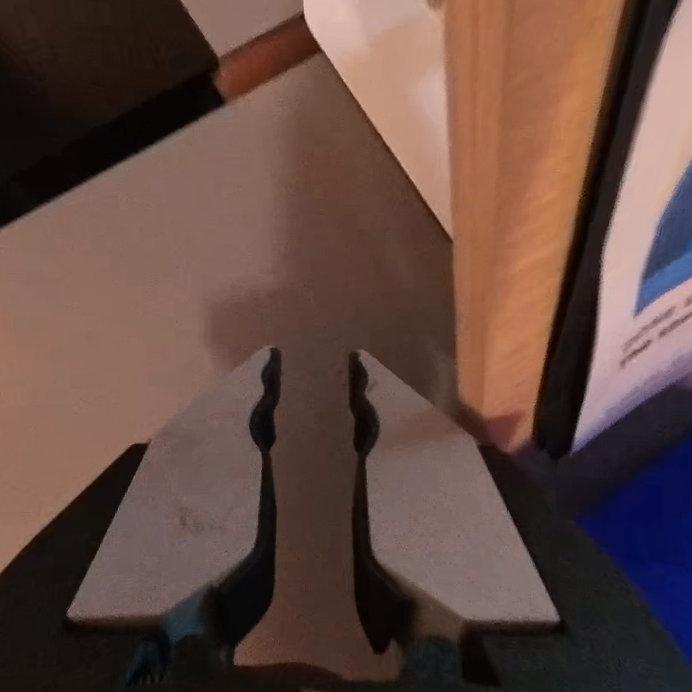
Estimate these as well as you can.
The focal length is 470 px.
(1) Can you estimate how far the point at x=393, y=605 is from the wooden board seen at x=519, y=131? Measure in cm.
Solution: 6.5 cm.
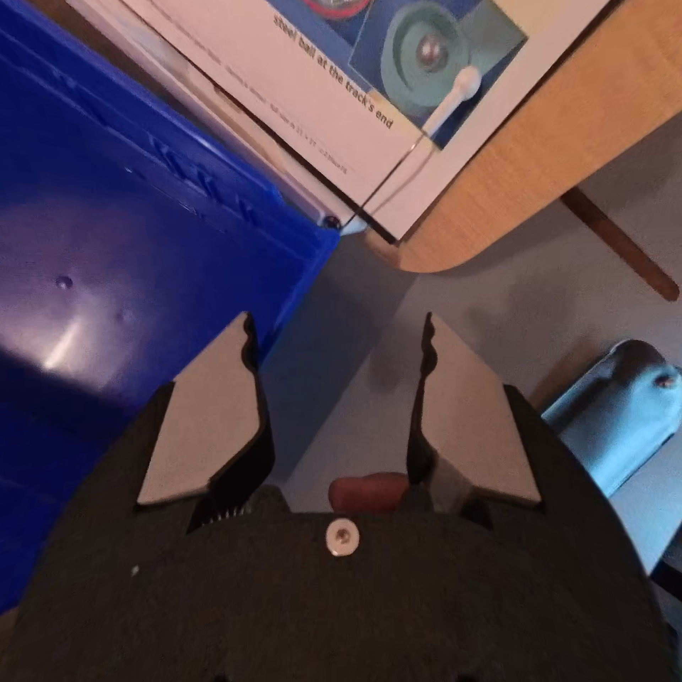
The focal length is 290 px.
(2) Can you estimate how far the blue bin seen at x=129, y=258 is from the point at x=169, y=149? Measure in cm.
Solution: 9.2 cm.
